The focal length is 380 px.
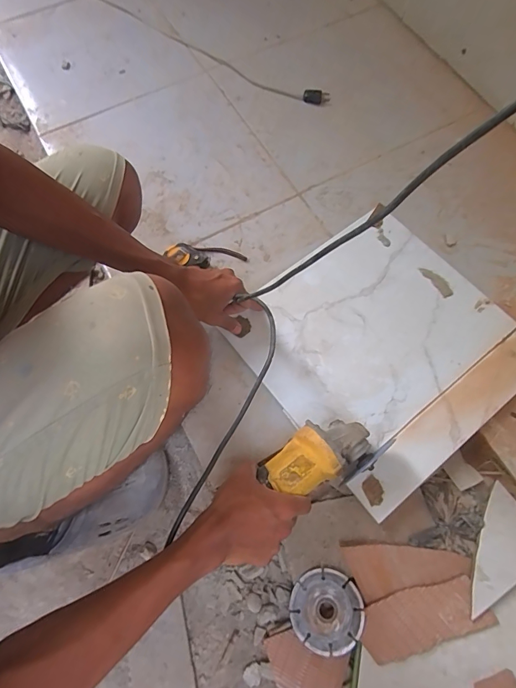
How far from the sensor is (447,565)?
0.55 metres

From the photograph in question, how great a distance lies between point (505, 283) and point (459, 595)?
52.6 centimetres

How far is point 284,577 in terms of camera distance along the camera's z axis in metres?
0.55

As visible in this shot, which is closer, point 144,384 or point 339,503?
point 144,384

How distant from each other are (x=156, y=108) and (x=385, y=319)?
2.327 ft

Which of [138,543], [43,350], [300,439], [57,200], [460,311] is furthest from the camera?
[460,311]

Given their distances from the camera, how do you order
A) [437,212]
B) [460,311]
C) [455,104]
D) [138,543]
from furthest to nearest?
1. [455,104]
2. [437,212]
3. [460,311]
4. [138,543]

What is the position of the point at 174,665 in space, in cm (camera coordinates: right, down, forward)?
(-11.3, 43.2, 50.7)

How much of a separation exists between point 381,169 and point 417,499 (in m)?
0.64

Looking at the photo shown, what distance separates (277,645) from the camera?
20.28 inches

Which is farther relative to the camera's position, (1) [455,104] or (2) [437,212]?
(1) [455,104]

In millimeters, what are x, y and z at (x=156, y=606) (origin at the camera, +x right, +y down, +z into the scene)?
(-93, 243, 348)

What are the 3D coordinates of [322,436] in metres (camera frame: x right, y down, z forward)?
(0.085, 0.122, 0.498)

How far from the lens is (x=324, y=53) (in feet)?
3.08

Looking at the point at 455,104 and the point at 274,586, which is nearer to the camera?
the point at 274,586

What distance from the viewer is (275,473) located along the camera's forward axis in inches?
19.05

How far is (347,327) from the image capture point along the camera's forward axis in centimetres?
64.3

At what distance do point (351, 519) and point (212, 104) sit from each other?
2.955ft

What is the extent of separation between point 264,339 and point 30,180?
379mm

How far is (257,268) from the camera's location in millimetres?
700

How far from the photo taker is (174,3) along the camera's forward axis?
3.369 feet

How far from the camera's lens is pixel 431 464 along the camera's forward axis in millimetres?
556

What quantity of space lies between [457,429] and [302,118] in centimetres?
74.3
